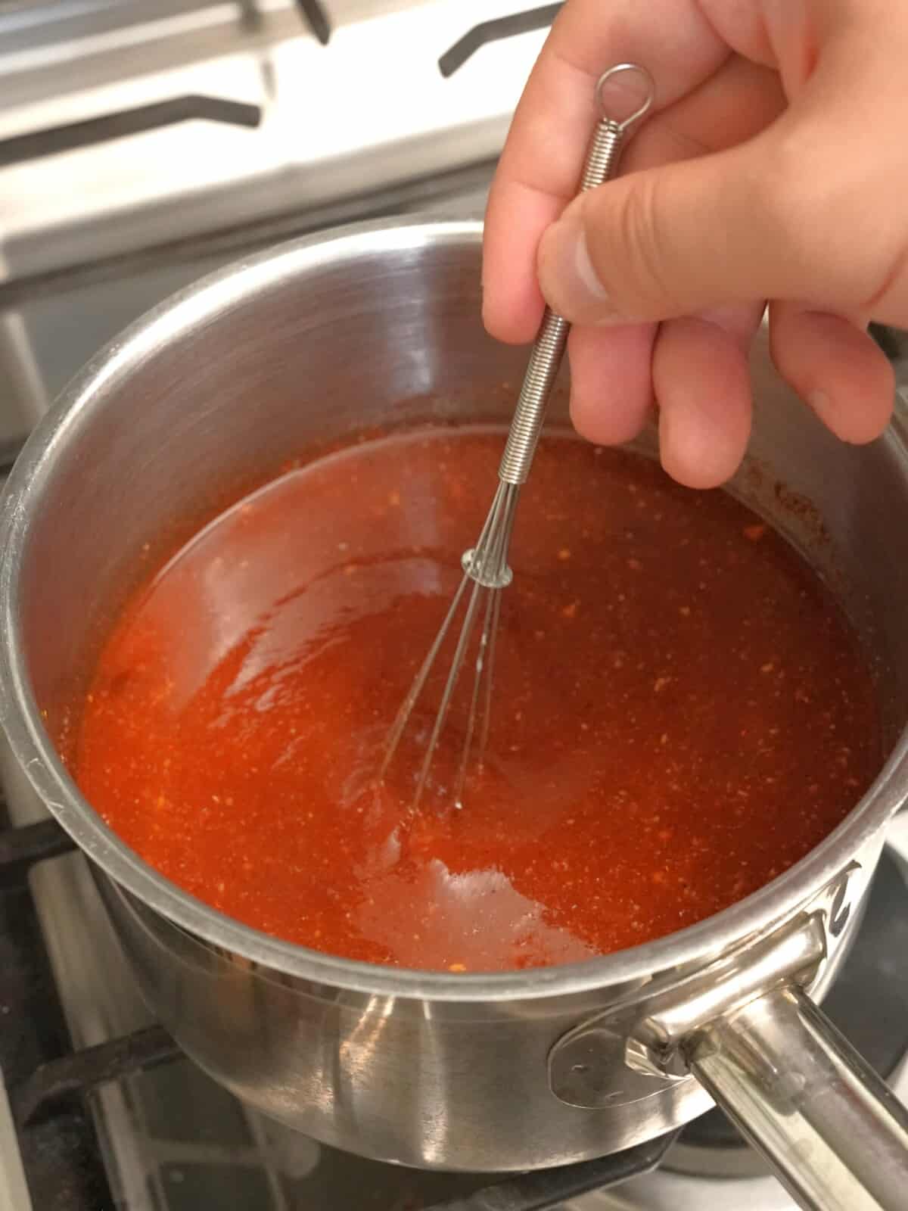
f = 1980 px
range delta the surface at (x=627, y=54) minus the surface at (x=889, y=247) (centimetres): 6.5
measured distance the red sauce at (x=584, y=739) to the coiled metal handle at (x=552, y=321) (centimetres): 8.4
range to the red sauce at (x=584, y=739) (centimetres): 36.6
direct distance the surface at (x=324, y=907)–the surface at (x=801, y=779) (centimetres): 8.9
depth reading for the coiled metal handle at (x=552, y=321) (centimetres): 32.0
the surface at (x=324, y=907) distance to camera (centimetres): 34.1
depth at the surface at (x=801, y=779) (centimetres): 35.9
